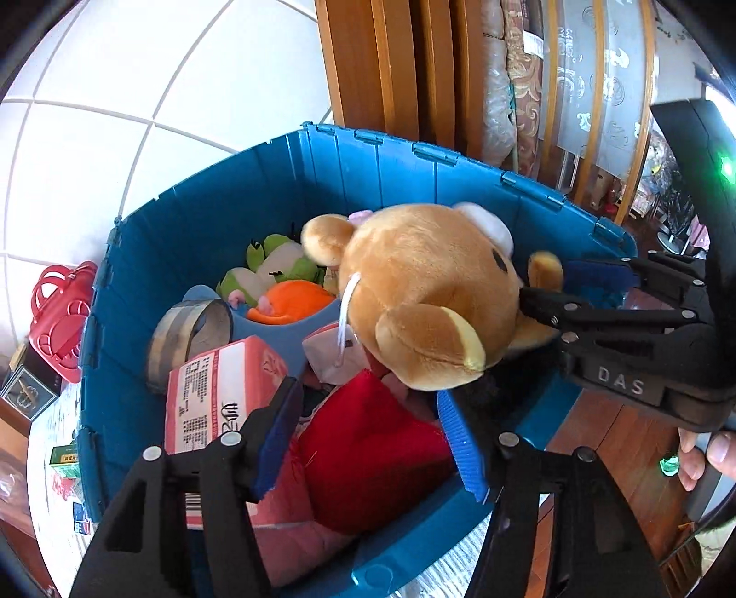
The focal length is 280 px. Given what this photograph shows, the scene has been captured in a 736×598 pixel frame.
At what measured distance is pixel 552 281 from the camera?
17.2 centimetres

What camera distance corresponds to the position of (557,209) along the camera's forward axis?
177mm

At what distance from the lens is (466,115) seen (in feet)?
1.63

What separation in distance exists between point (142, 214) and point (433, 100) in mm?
583

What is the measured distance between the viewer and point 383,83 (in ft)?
1.39

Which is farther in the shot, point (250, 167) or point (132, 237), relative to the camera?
point (250, 167)

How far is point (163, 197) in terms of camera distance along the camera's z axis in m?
0.34

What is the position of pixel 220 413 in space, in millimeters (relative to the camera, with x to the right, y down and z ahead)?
(-75, 54, 125)

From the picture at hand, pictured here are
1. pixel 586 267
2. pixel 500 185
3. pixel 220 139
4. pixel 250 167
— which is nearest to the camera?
pixel 586 267

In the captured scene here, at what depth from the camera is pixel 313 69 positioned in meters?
0.48

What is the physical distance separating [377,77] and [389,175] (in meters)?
0.33

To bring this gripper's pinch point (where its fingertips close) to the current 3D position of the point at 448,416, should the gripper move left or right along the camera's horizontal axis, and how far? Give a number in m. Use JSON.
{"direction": "right", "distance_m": 0.030}

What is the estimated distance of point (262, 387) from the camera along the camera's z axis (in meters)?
0.14

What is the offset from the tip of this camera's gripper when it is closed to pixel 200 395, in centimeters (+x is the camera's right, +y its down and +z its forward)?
(-9.3, 1.4, 0.4)

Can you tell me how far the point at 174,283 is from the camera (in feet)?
1.24

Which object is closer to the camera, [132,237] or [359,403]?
[359,403]

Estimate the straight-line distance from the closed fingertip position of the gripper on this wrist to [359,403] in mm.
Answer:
25

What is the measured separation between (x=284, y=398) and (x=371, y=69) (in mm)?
591

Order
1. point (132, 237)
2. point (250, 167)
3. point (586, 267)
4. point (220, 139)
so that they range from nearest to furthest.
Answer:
point (586, 267) → point (132, 237) → point (250, 167) → point (220, 139)

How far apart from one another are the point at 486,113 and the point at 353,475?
69.6cm

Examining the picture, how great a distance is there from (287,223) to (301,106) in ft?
1.10

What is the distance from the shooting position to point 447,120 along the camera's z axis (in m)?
0.50

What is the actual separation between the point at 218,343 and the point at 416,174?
0.844 feet

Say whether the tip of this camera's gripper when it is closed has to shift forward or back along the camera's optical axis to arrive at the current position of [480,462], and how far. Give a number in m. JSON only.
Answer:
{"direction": "back", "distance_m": 0.069}

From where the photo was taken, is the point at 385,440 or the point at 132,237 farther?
the point at 132,237

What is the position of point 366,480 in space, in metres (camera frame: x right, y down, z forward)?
(0.000, 0.090, 0.130)

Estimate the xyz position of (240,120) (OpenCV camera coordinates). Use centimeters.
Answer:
(-29.0, -43.5, 49.7)
